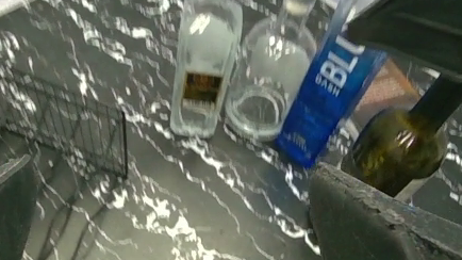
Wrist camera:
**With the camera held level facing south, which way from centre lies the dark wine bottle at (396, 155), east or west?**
West

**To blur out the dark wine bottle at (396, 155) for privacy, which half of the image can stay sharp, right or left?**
Left

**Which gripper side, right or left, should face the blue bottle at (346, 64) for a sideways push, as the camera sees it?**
Right

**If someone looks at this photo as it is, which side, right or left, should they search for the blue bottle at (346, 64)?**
Right

